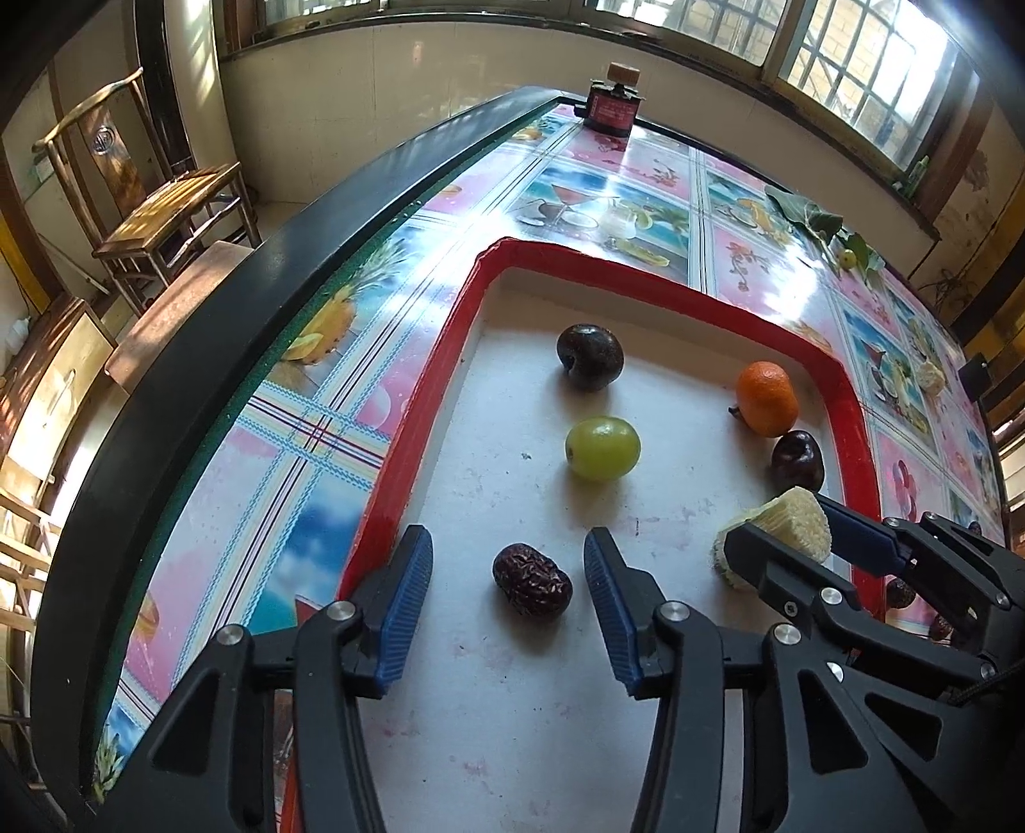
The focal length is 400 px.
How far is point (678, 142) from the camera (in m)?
0.361
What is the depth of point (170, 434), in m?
0.124
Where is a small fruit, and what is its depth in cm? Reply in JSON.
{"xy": [603, 446], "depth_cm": 12.5}
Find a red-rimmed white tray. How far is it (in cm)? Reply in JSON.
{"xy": [507, 724], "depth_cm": 9.8}
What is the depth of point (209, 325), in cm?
15.2
